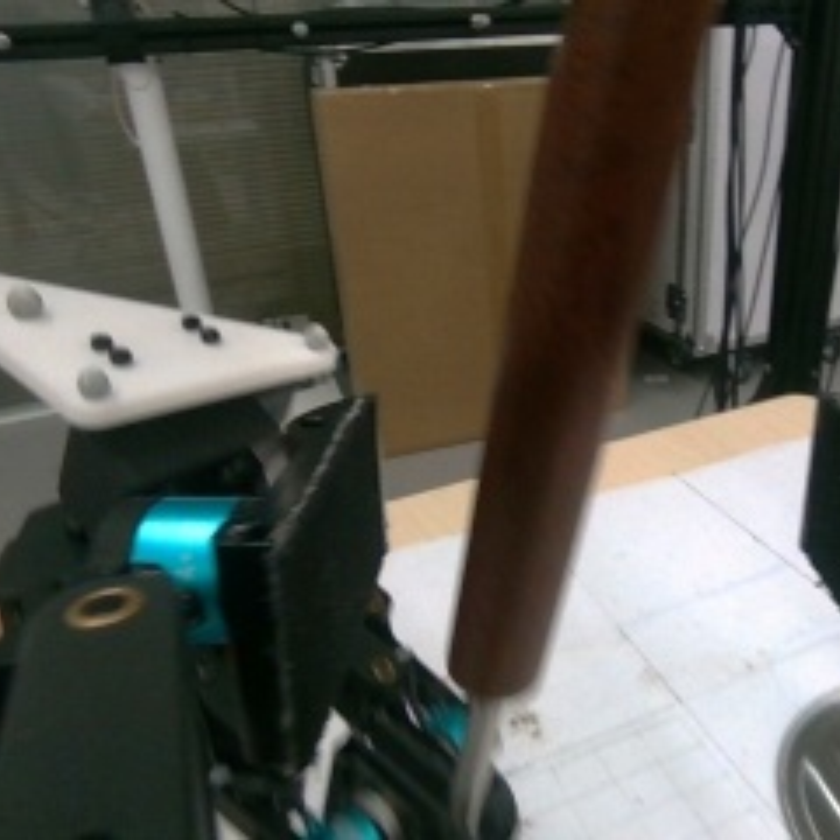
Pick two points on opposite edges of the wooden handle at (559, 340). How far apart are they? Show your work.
Physical size ≈ 1.7 cm
Endpoints: (508, 329), (624, 355)
Size in pixels = √((624 − 508)² + (355 − 329)²) = 119 px
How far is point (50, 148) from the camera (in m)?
2.111
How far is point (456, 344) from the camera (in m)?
2.035
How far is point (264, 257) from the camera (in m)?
2.362
